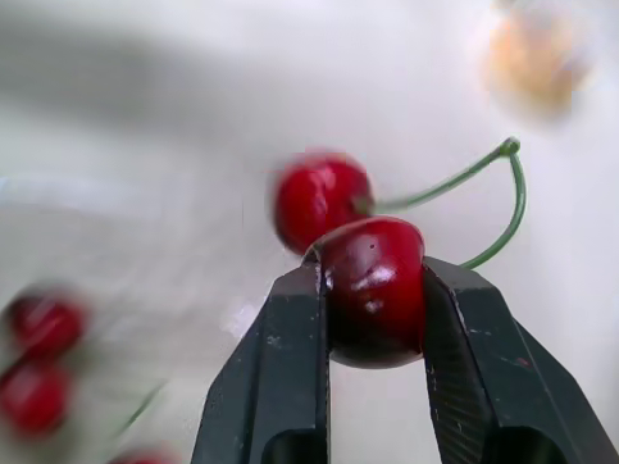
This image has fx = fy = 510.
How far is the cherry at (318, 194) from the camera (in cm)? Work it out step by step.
Physical size ≈ 2.4 cm
Edges: (274, 221), (362, 169)
Size in pixels = √((362 - 274)² + (221 - 169)²) = 102 px
Depth = focal length × physical size / size in pixels = 510 × 2.4 / 102 = 12.0 cm
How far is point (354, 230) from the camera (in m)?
0.095
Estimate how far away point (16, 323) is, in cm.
20.2
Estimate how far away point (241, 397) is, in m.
0.065
